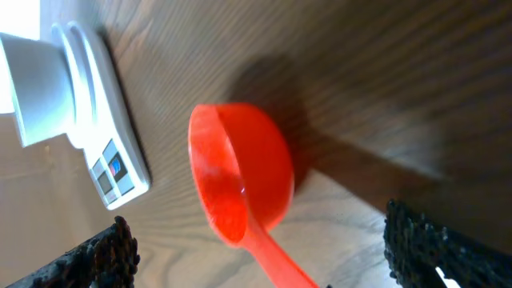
To be level with the scale near column 81, row 109, the gripper must still advance 19cm.
Measured left/right from the fingertips, the scale near column 81, row 109 sits 18cm to the left.
The range from the camera to the scoop is 10cm.
To bring the jaws onto the scoop vertically in the wrist view, the gripper should travel 2cm up.
